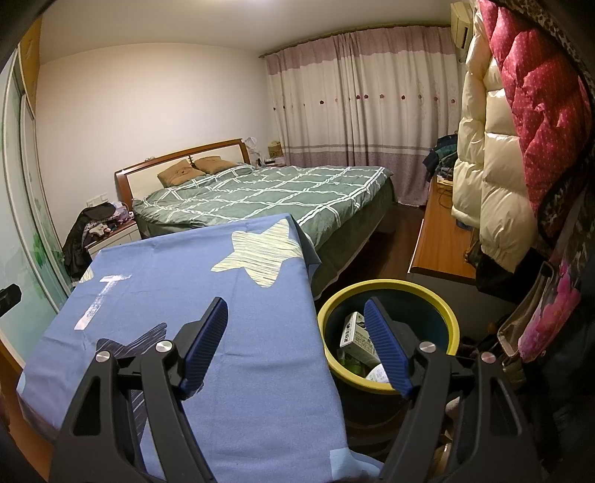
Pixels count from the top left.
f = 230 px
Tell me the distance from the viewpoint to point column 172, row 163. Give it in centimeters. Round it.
Looks like 230 centimeters.

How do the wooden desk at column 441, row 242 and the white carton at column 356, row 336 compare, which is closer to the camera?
The white carton is nearer.

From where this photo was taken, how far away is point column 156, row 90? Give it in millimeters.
Point column 156, row 90 sits about 1893 millimeters away.

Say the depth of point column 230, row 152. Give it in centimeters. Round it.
Depth: 296 centimeters.

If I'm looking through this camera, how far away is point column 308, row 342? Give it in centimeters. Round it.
25 centimeters from the camera.

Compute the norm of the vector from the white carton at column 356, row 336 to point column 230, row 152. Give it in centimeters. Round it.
Straight line: 314 centimeters.

